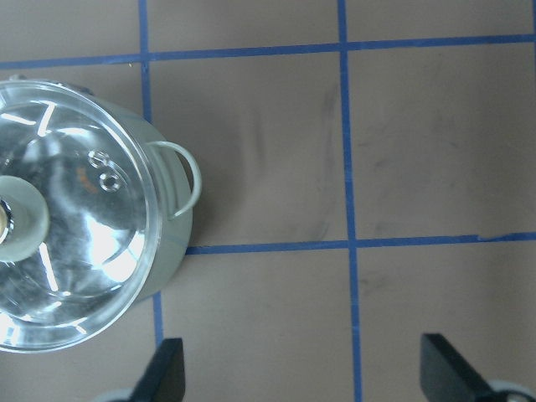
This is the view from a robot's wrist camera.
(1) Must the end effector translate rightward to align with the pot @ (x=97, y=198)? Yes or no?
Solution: No.
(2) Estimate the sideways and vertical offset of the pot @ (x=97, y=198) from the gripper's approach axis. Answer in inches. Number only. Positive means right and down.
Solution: [-7.3, -1.5]
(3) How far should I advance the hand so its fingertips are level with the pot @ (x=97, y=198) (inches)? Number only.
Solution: 9.2
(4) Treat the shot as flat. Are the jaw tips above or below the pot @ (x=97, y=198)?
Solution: Below.
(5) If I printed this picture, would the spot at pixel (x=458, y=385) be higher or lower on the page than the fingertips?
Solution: Lower.
